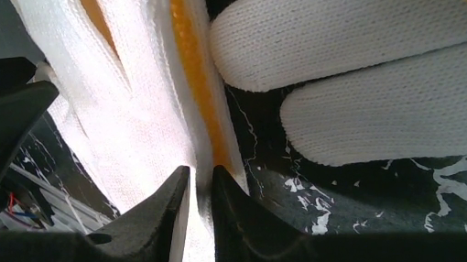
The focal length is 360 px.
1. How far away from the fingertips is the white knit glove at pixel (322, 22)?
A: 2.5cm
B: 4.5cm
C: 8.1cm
C
